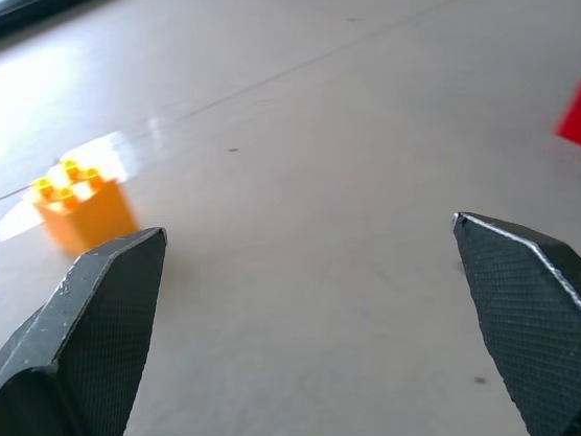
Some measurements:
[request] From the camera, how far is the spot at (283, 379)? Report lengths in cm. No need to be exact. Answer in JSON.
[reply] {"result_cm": 15}
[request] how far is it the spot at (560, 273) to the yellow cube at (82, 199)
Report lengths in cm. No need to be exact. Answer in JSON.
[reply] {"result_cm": 18}
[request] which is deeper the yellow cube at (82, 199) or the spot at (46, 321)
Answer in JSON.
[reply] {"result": "yellow cube at (82, 199)"}
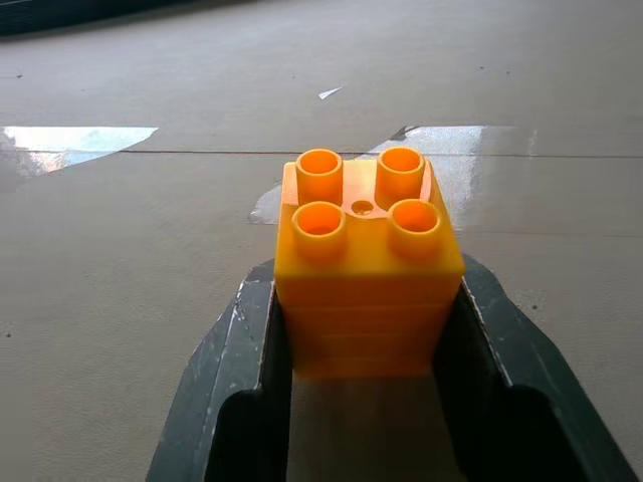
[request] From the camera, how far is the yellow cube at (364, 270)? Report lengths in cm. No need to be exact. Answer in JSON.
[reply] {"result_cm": 7}
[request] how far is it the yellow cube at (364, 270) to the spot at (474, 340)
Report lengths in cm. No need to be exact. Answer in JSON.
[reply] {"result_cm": 2}
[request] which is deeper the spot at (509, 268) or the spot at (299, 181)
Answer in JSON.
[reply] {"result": "spot at (509, 268)"}
